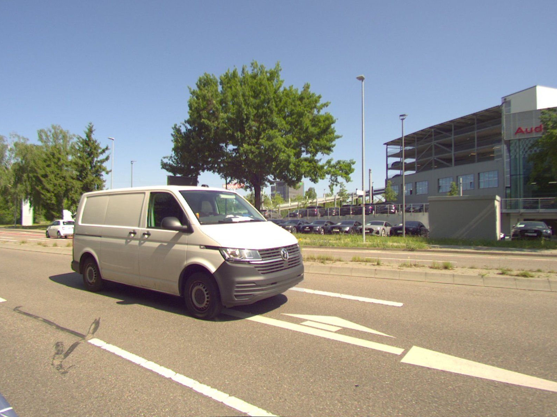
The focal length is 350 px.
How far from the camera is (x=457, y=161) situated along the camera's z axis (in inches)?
3256

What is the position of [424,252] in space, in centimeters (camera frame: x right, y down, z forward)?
(691, 203, 1707)

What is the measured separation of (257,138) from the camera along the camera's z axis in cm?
2685

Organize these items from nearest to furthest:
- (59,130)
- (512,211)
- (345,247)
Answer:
1. (345,247)
2. (512,211)
3. (59,130)

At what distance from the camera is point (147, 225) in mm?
5411

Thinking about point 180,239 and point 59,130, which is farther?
point 59,130

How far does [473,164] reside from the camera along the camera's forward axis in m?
71.9

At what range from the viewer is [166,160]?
2644cm

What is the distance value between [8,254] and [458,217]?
943 inches

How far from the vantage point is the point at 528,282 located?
669 centimetres

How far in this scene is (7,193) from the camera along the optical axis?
210 ft

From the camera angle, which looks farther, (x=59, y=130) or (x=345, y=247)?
(x=59, y=130)

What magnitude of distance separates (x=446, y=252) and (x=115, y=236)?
1523 cm

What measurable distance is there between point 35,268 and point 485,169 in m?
76.7

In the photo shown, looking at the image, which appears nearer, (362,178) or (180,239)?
(180,239)

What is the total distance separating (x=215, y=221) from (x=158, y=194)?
117cm

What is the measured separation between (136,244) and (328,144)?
2148 cm

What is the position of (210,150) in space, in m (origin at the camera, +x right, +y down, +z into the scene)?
(-5.91, -4.88, 29.57)

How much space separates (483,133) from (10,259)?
80.5 meters

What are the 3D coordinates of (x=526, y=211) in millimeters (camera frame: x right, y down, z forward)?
(22061, 253, 32793)

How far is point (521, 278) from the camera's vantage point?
267 inches

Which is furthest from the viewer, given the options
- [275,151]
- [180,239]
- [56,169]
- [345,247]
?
[56,169]

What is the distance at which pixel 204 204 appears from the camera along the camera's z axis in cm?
690
